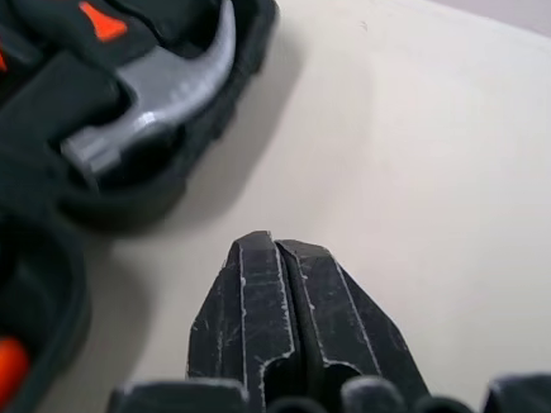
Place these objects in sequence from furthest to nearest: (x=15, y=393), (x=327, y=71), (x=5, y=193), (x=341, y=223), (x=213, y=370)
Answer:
1. (x=327, y=71)
2. (x=341, y=223)
3. (x=5, y=193)
4. (x=15, y=393)
5. (x=213, y=370)

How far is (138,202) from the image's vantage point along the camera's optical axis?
167mm

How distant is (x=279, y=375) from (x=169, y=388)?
0.046 feet

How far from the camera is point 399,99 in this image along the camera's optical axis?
23.2cm

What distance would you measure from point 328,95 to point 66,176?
0.118 metres

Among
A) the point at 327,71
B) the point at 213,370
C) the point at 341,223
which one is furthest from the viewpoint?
the point at 327,71

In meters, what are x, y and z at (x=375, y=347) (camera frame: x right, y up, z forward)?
(0.013, -0.019, 0.067)

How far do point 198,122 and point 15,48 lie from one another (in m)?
0.075

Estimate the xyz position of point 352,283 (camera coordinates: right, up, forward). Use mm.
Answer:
(12, -12, 80)

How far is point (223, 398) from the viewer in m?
0.060

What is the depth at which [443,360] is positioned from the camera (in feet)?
0.545

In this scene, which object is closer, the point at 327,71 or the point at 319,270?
the point at 319,270

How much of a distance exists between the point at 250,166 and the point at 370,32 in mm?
106

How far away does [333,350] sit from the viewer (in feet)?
0.213

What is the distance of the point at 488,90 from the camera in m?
0.243

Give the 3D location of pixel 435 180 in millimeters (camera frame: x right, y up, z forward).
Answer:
(64, 10, 208)

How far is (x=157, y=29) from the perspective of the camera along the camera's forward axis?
8.26 inches

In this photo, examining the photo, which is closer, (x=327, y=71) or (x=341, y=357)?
(x=341, y=357)

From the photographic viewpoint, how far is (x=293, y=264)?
8.3cm

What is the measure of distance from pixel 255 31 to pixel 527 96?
13.0 centimetres

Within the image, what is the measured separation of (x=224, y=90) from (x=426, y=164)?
0.286 feet

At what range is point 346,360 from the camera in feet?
0.209

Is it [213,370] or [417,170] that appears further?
[417,170]
